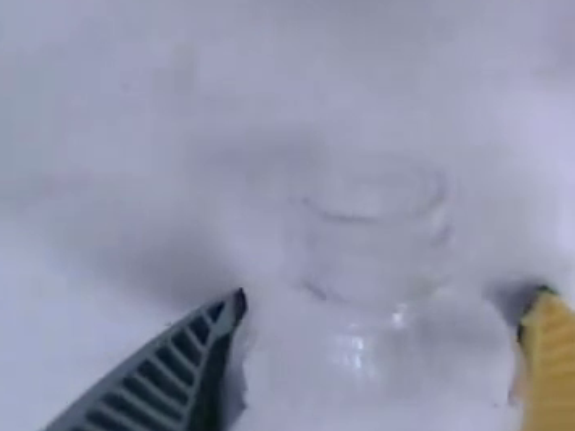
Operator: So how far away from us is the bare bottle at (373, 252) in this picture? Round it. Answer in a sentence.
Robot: The camera is separated from the bare bottle at (373, 252) by 0.12 metres.
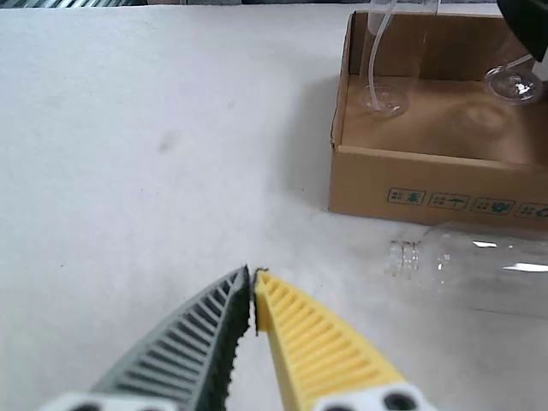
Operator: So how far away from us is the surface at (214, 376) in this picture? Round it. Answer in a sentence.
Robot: The camera is separated from the surface at (214, 376) by 0.09 metres.
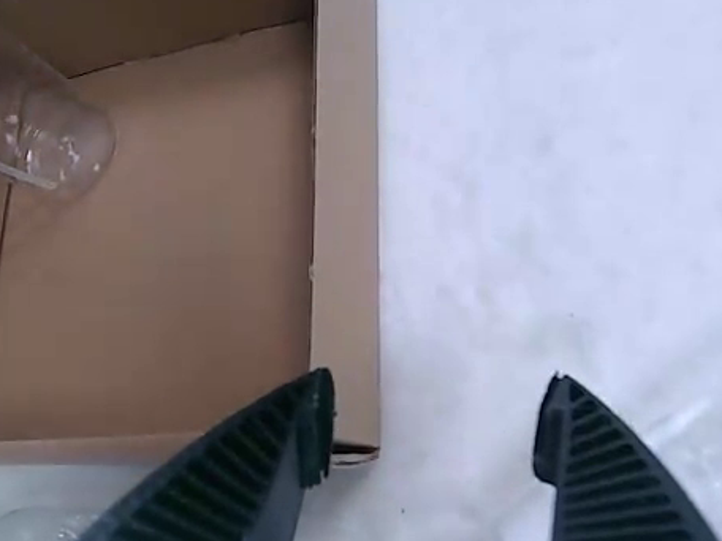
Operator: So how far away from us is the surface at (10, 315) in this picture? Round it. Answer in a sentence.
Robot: The camera is separated from the surface at (10, 315) by 0.26 metres.
